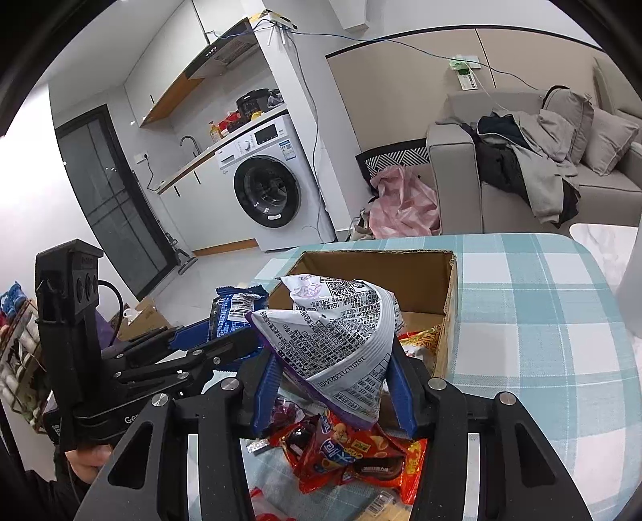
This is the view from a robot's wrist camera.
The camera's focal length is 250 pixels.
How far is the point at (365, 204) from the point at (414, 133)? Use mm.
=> 721 millimeters or so.
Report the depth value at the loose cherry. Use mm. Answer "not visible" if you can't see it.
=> not visible
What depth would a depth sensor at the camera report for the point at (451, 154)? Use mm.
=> The point at (451, 154) sits about 897 millimeters away.
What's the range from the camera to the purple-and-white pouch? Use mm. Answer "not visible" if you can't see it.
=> I'd estimate 101 millimeters.
